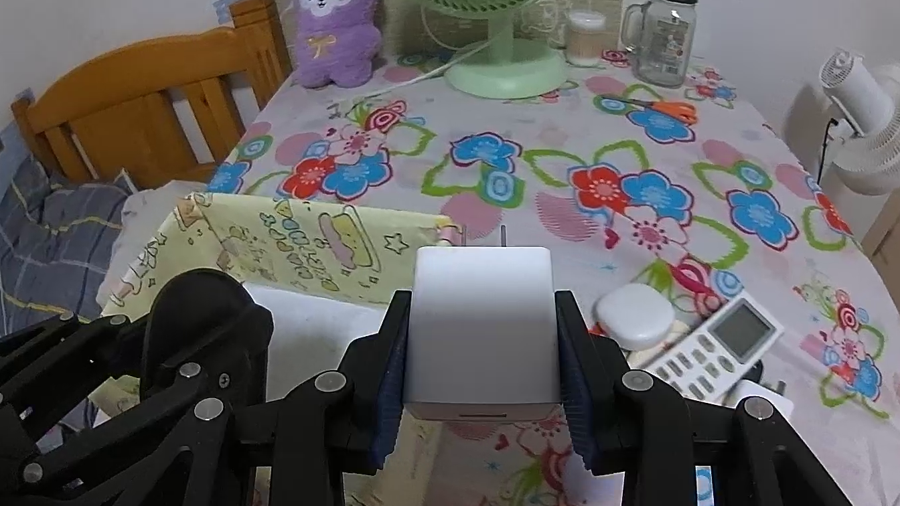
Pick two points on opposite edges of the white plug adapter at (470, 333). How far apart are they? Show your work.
Real size ~ 3.8 cm
Endpoints: (408, 333), (556, 333)
Size in pixels = 556 - 408 = 148 px
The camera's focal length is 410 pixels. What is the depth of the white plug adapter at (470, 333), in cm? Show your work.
Distance from the camera = focal length * real size / size in pixels = 410 * 3.8 / 148 = 10.5 cm
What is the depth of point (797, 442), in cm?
5.0
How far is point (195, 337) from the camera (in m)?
0.10
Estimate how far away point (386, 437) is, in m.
0.07
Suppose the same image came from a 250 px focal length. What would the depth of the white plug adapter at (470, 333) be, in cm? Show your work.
Distance from the camera = focal length * real size / size in pixels = 250 * 3.8 / 148 = 6.4 cm
